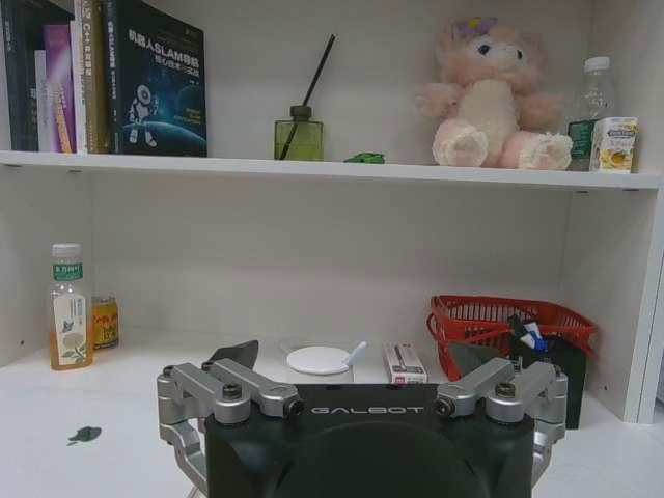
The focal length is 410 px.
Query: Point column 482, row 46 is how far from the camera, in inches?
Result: 26.1 in
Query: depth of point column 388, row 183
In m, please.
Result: 0.701 m
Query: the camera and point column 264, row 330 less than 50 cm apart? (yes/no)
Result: no
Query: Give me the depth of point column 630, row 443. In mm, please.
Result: 526 mm
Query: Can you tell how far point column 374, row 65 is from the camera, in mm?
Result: 768 mm
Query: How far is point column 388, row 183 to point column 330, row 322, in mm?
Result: 314 mm
